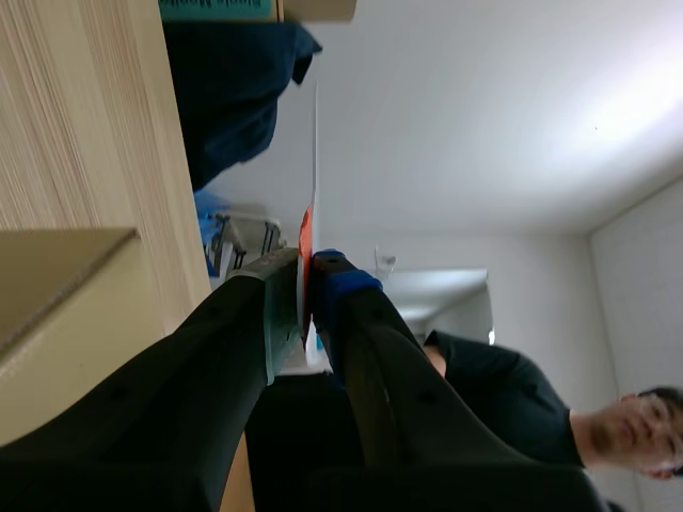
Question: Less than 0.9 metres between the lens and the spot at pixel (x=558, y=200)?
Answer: no

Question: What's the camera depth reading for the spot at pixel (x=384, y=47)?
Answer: 1.16 metres

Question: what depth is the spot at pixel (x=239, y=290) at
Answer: 0.10 metres

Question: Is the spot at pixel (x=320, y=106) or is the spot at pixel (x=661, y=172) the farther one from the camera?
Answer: the spot at pixel (x=661, y=172)

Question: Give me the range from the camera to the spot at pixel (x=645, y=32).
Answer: 1.10 metres

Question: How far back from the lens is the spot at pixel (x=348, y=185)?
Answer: 1.90 metres

